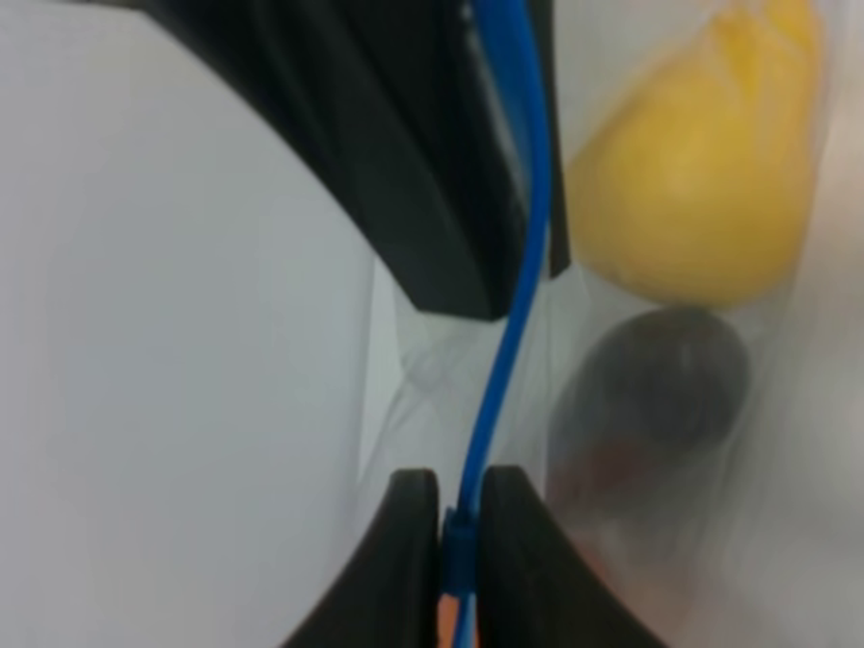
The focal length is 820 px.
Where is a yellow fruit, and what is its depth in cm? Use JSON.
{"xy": [704, 174], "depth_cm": 20.3}
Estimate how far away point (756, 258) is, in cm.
21.5
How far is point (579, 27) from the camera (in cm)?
30.5
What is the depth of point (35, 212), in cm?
41.5
